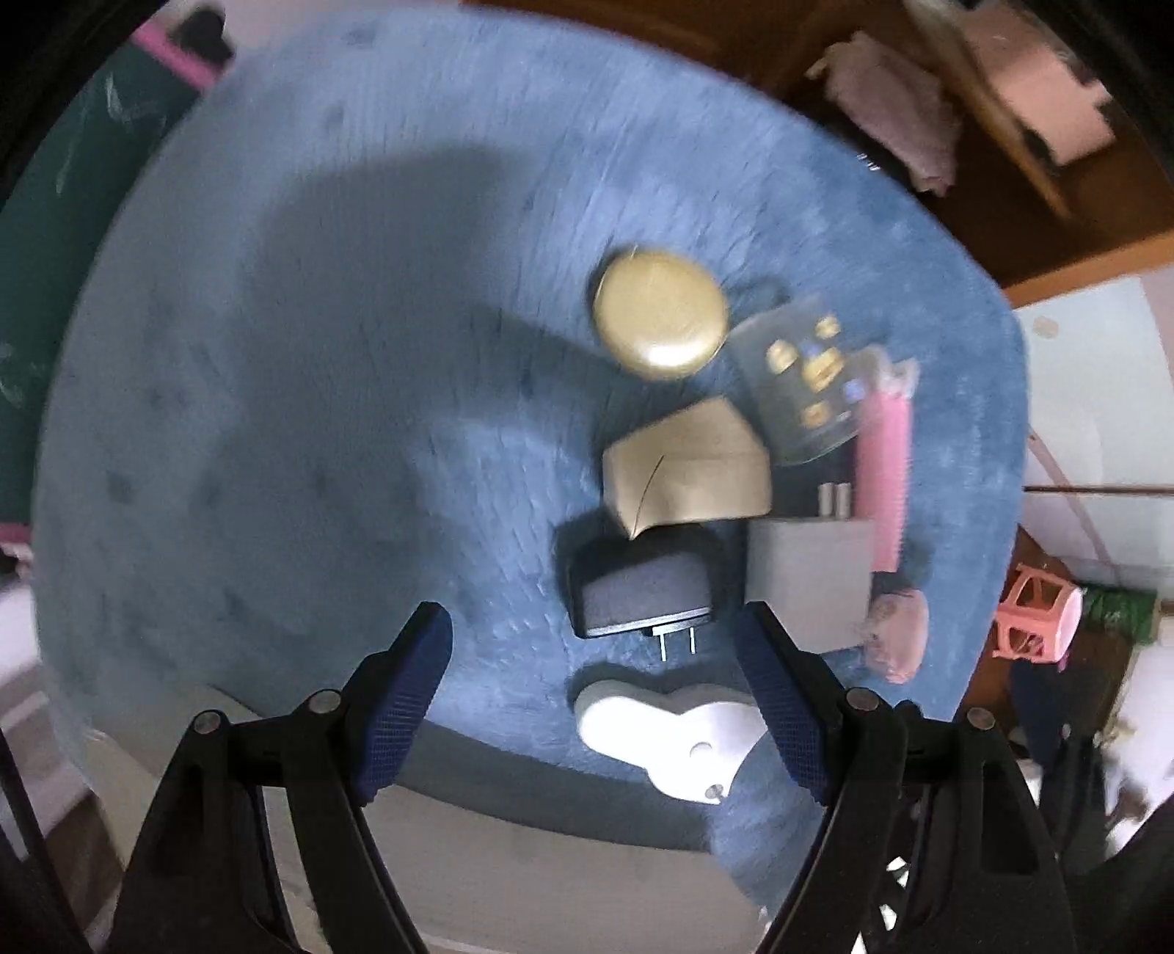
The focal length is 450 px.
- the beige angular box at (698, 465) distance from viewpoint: 16cm
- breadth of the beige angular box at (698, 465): 4cm
